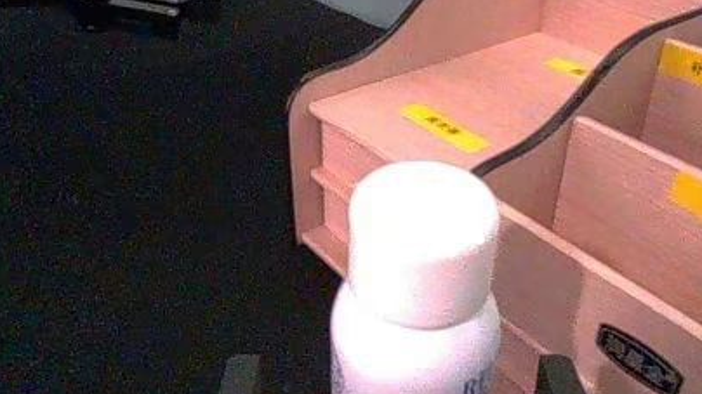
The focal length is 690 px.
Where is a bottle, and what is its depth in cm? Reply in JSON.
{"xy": [410, 351], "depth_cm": 15.5}
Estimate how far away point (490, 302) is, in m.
0.167
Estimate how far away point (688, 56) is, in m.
0.295
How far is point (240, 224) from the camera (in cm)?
38.7
